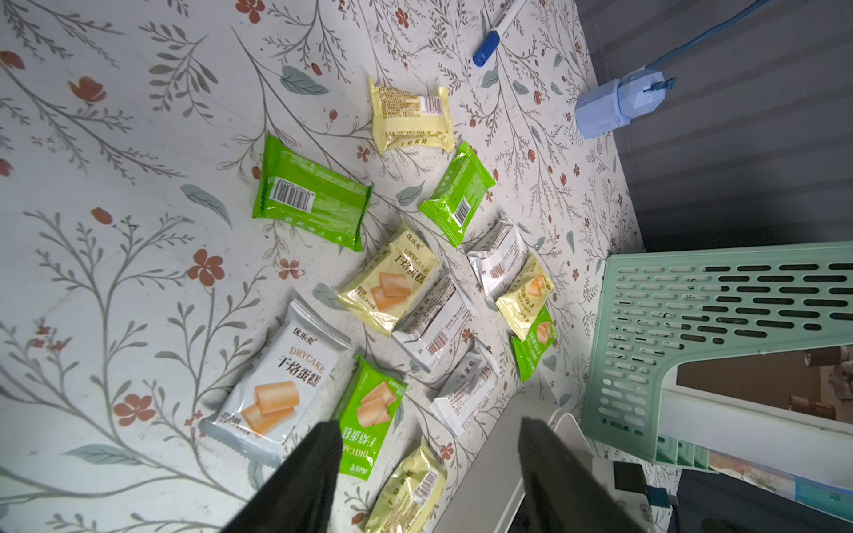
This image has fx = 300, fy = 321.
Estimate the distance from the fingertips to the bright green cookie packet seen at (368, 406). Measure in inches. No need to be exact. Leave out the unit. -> 6
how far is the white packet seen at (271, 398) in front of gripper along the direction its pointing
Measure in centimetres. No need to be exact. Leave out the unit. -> 7
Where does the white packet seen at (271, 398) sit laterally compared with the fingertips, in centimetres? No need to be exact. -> 10 left
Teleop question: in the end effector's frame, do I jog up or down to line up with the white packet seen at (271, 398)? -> down
